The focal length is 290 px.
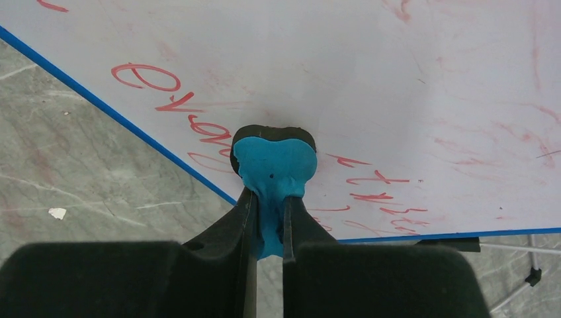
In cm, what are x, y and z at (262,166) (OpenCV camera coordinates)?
(-1.0, 0.4, 12.2)

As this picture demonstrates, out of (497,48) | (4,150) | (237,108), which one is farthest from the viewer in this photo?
(4,150)

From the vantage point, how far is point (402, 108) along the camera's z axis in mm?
109

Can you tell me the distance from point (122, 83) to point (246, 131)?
54 mm

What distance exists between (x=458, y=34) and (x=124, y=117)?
13.7cm

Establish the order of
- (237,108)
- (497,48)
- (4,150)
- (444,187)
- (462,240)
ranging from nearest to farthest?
(497,48) < (237,108) < (444,187) < (4,150) < (462,240)

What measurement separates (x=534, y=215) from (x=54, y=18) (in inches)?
9.62

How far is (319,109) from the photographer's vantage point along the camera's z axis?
11.5cm

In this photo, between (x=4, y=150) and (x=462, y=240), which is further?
(x=462, y=240)

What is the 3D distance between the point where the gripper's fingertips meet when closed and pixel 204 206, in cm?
9.9

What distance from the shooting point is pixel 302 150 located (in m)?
0.121

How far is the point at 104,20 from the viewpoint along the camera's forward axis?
9.8 cm

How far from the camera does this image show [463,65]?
0.094 meters

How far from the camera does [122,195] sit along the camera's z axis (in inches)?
8.13

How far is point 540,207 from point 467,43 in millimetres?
123

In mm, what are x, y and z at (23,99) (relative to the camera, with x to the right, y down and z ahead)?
(-164, -36, 177)

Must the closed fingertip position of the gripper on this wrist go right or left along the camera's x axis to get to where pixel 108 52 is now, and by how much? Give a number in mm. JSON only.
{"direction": "left", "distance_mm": 60}

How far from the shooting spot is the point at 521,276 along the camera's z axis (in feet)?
1.223

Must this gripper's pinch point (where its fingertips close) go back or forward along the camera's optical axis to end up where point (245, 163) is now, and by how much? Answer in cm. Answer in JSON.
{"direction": "back", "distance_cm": 2.7}

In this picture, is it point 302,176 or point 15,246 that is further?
point 15,246

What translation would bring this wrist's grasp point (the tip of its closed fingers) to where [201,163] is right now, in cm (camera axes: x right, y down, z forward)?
(-4.0, -1.5, 0.6)

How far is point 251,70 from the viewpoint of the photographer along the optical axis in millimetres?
104

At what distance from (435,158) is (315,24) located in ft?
0.271

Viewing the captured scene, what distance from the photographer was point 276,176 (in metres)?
0.123

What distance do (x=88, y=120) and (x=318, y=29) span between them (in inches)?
6.87

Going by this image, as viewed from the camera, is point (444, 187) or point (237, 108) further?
point (444, 187)

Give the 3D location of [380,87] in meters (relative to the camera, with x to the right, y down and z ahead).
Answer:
(0.034, -0.025, 0.103)
